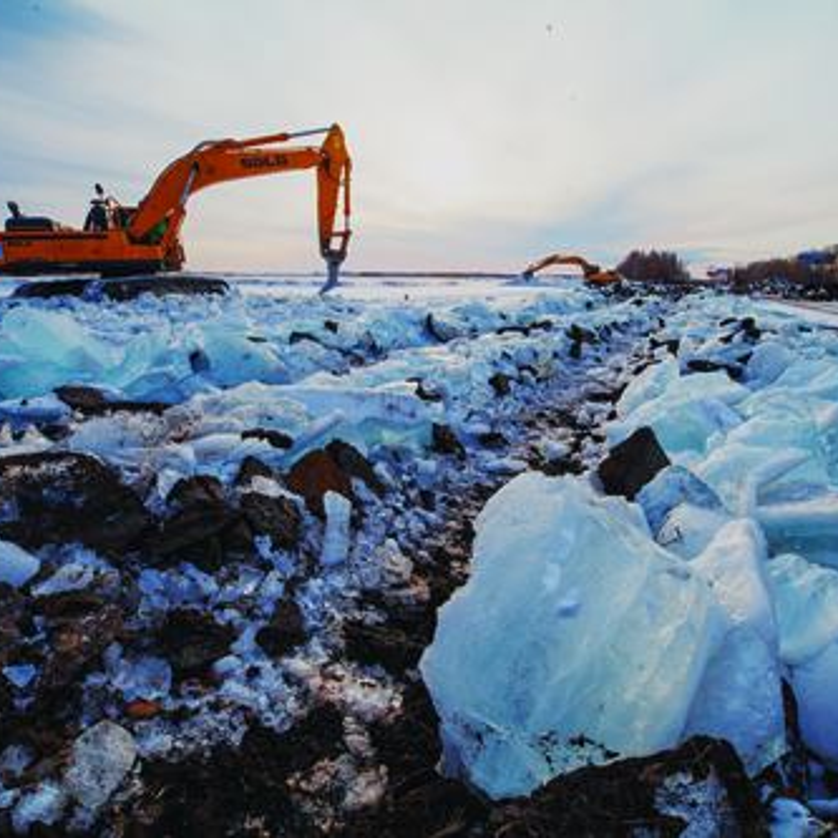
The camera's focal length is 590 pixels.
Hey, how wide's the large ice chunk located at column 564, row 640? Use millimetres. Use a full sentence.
The true width of the large ice chunk located at column 564, row 640 is 612 mm.
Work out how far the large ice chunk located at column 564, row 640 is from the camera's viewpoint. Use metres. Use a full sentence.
Relative to the camera, the large ice chunk located at column 564, row 640 sits at a depth of 1.428 m.
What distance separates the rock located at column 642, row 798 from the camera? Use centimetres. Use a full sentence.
The camera is separated from the rock located at column 642, row 798 by 114.3 cm.
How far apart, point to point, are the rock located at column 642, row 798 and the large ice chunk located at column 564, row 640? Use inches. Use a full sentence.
From the rock located at column 642, row 798 to the large ice chunk located at column 564, row 640 it is 14.1 in.
